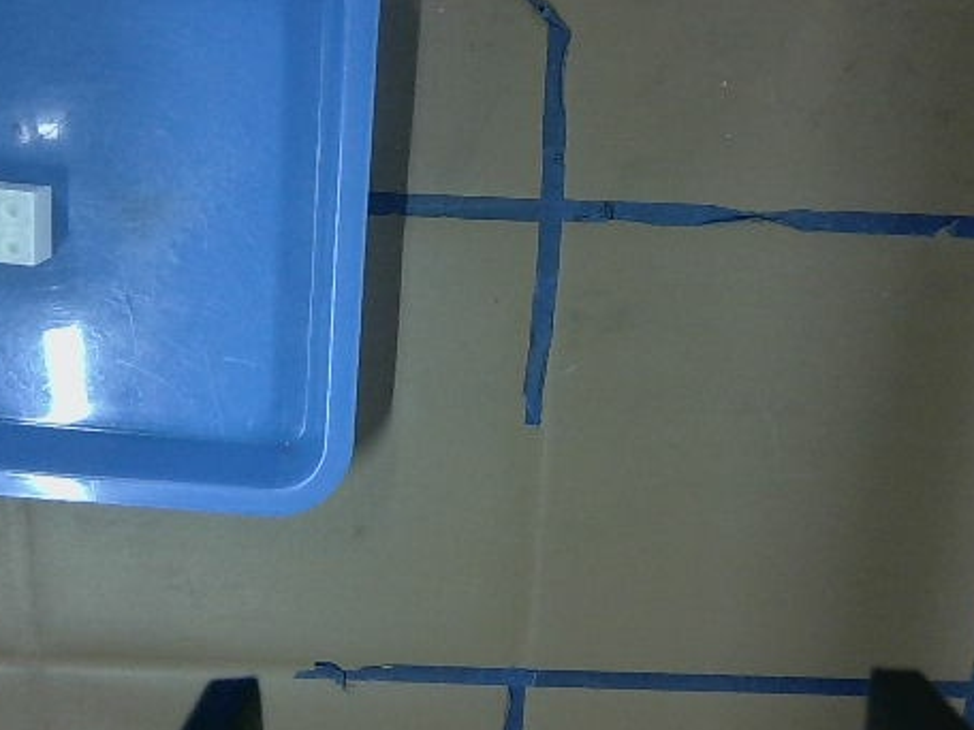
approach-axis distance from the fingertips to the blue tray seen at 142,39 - 0.27 meters
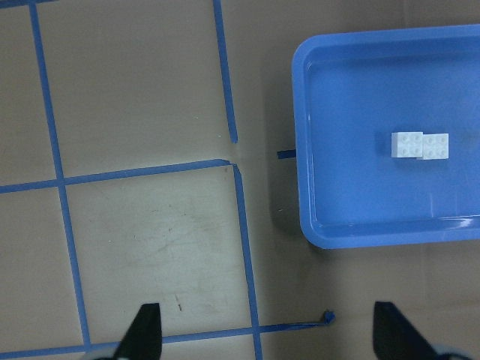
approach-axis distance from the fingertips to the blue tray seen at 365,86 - 0.31 meters
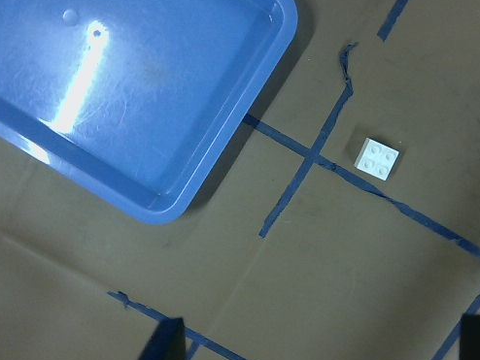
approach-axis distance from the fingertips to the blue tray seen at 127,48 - 0.30 meters
